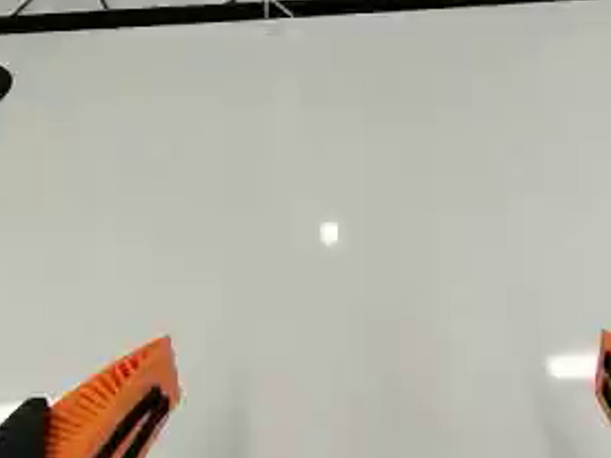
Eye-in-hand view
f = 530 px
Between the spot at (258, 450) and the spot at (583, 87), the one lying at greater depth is the spot at (583, 87).
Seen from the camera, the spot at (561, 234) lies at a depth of 32.4 centimeters.
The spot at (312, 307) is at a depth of 30.9 centimeters.
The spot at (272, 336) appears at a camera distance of 29.9 centimeters.
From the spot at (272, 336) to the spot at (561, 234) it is 19.3 centimeters.
